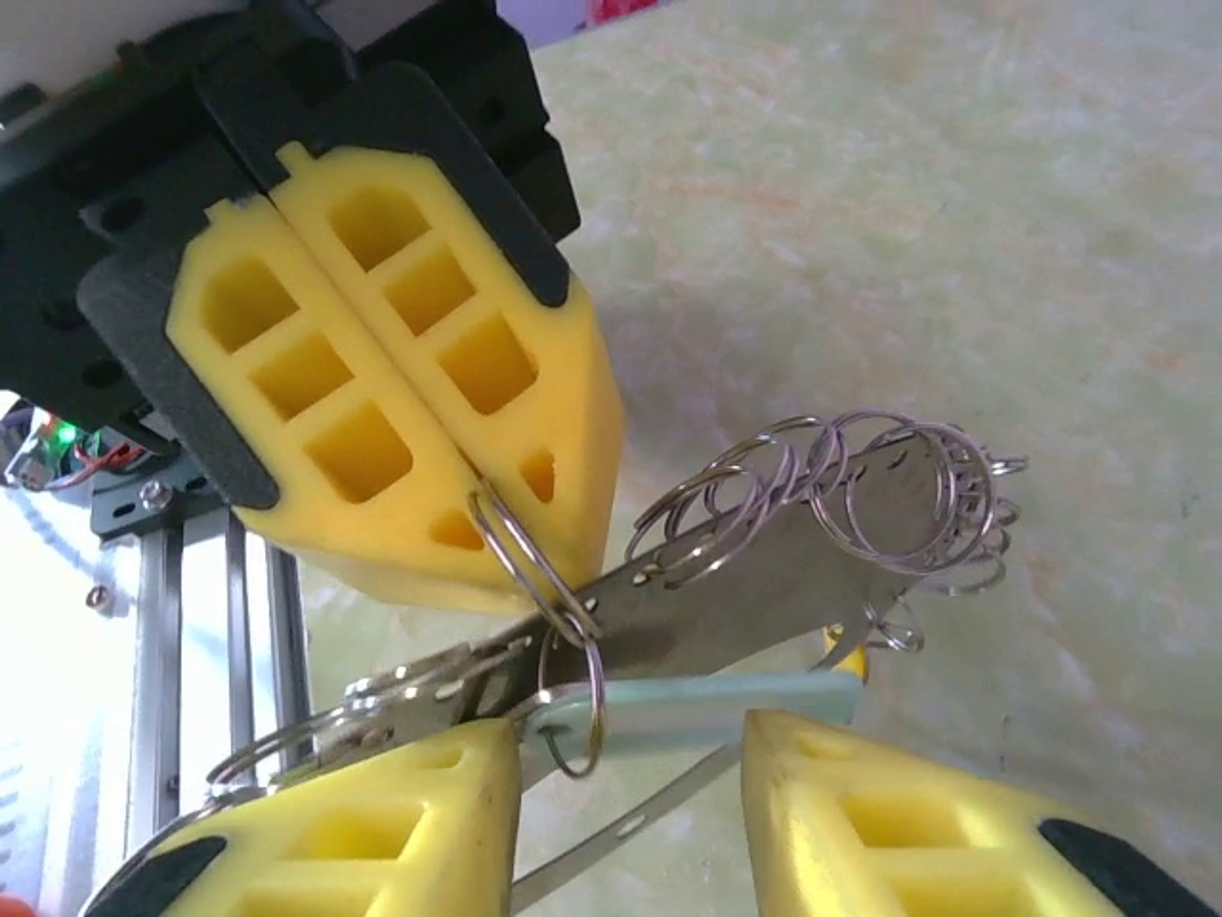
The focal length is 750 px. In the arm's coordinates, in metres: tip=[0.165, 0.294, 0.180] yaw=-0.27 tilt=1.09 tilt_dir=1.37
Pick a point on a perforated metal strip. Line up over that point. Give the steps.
Perforated metal strip: at (764, 593)
Going straight down, the gripper lands at: (631, 753)
Offset right in the picture ≈ 0.020 m
Offset up in the picture ≈ 0.022 m
Picture right, in the arm's axes = (cos(yaw), sin(yaw)) = (cos(-0.27), sin(-0.27)) = (0.964, -0.267)
Picture up, in the arm's axes = (-sin(yaw), cos(yaw)) = (0.267, 0.964)
Move = offset right × picture right + offset up × picture up = 0.020 × (0.964, -0.267) + 0.022 × (0.267, 0.964) = (0.025, 0.016) m
Target = tip + move = (0.165, 0.294) + (0.025, 0.016) = (0.190, 0.310) m
Length of the move = √(0.025² + 0.016²) = 0.030 m
Lined up already (within 0.02 m)? 0.030 ≥ 0.02, so no
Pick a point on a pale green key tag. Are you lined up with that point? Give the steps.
Pale green key tag: at (728, 694)
Going straight down, the gripper lands at: (631, 753)
Offset right in the picture ≈ 0.014 m
Offset up in the picture ≈ 0.007 m
Picture right, in the arm's axes = (cos(yaw), sin(yaw)) = (cos(-0.27), sin(-0.27)) = (0.964, -0.267)
Picture up, in the arm's axes = (-sin(yaw), cos(yaw)) = (0.267, 0.964)
Move = offset right × picture right + offset up × picture up = 0.014 × (0.964, -0.267) + 0.007 × (0.267, 0.964) = (0.015, 0.003) m
Target = tip + move = (0.165, 0.294) + (0.015, 0.003) = (0.180, 0.297) m
Length of the move = √(0.015² + 0.003²) = 0.015 m
Lined up (within 0.02 m)? 0.015 < 0.02, so yes
